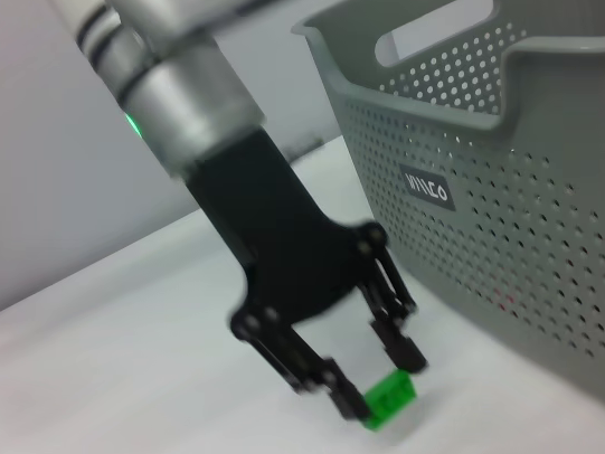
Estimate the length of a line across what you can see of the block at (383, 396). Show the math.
Physical span ≈ 1.9 cm
Opposite edges: (375, 386), (396, 413)
Span in the image = √((396 − 375)² + (413 − 386)²) = 34 px
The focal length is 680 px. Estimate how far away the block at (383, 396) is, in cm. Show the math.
Depth = focal length × physical span / span in the image = 680 × 1.9 / 34 = 38.0 cm
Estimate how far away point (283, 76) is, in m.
0.86
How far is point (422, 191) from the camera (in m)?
0.40
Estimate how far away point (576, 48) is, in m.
0.23
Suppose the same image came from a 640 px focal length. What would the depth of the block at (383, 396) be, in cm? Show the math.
Depth = focal length × physical span / span in the image = 640 × 1.9 / 34 = 35.8 cm
